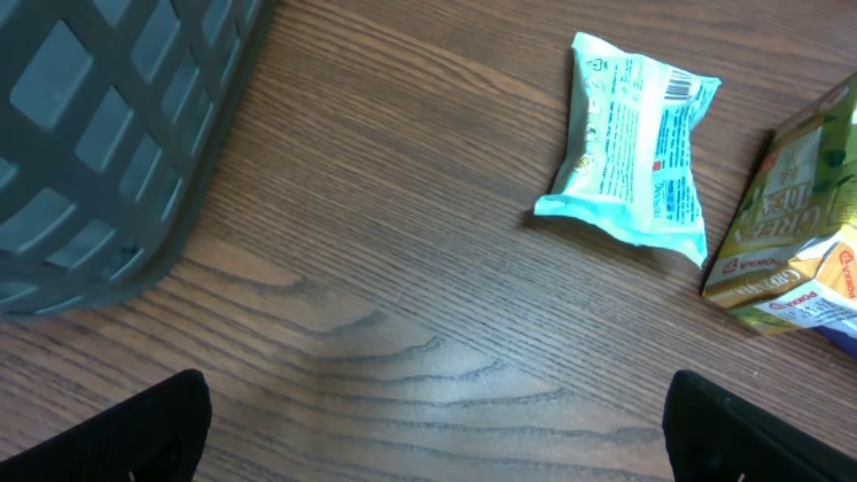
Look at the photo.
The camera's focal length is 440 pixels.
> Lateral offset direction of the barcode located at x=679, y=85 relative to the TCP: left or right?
Right
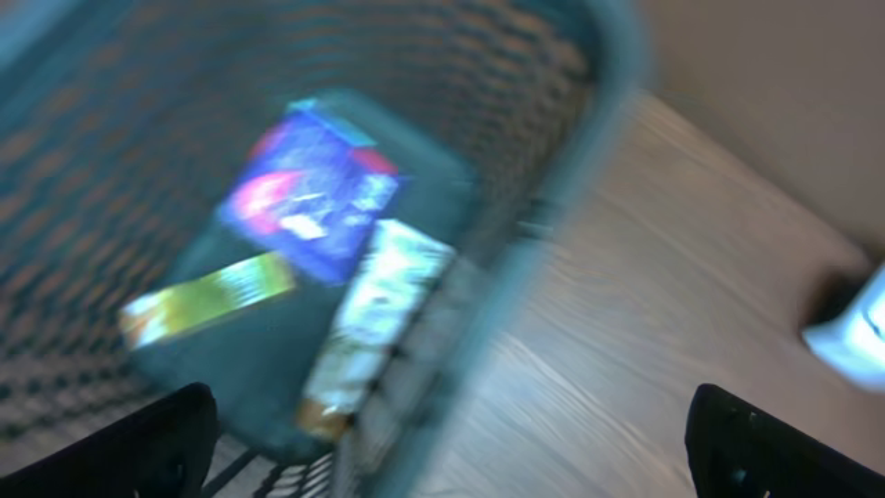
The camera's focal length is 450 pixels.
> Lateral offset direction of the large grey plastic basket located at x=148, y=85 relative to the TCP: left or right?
Left
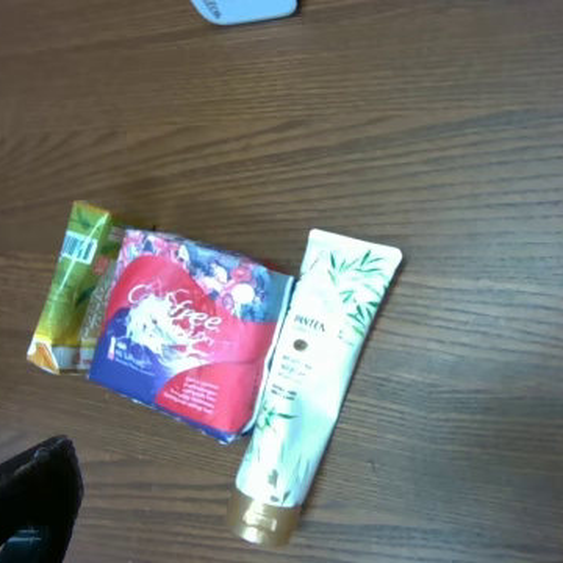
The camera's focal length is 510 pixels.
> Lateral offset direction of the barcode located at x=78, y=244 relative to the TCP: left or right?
Left
